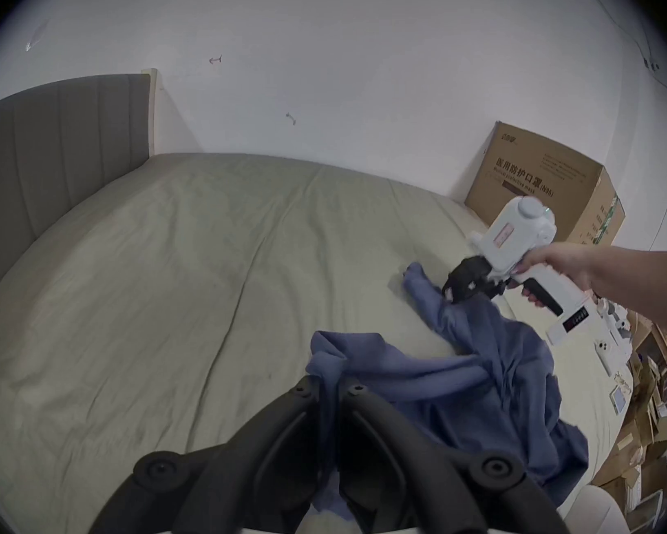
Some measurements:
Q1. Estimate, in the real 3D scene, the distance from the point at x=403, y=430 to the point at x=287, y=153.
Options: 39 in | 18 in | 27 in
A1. 39 in

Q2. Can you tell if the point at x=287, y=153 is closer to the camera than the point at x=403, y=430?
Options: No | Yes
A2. No

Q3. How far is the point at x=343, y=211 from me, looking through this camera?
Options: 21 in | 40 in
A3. 21 in

